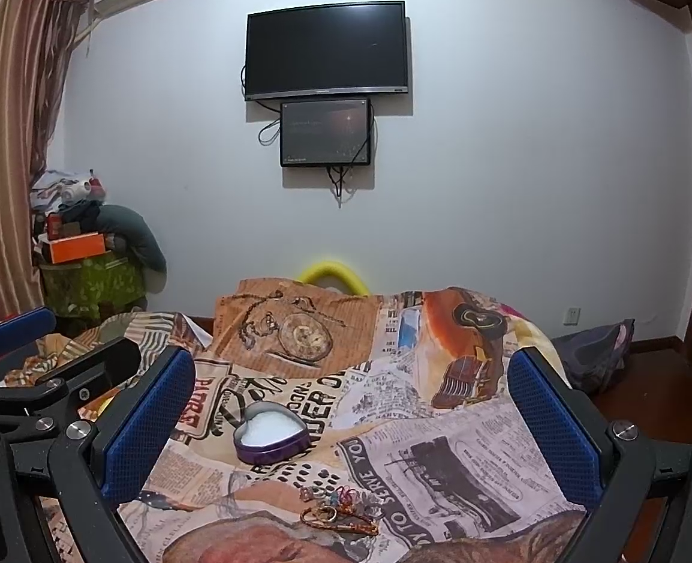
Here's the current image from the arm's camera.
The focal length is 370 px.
Input: Estimate how far from the lens the jewelry @ 339,508 is.
[A] 0.1 ft [B] 0.3 ft [C] 1.1 ft [D] 0.5 ft
Output: C
Input: What is the depth separation between the point at 216,531 and the dark television @ 327,50, the farther of the two?
[A] 0.8 ft [B] 0.4 ft [C] 3.6 ft [D] 1.7 ft
Output: C
Input: How far back from the lens is the smaller screen @ 325,131?
[A] 9.1 ft [B] 4.8 ft
Output: B
Input: Could you estimate how far the point at 229,0 is from the camera?
[A] 2.2 ft [B] 1.1 ft [C] 4.6 ft [D] 9.4 ft
Output: C
Input: Going by depth from the camera, is the point at 526,433 the nearer one relative to the point at 568,444?
[A] No [B] Yes
Output: A
Input: Determine the distance from the dark television @ 327,50 to the smaller screen @ 325,131.
[A] 4.9 ft [B] 1.9 ft [C] 1.2 ft [D] 3.1 ft
Output: C
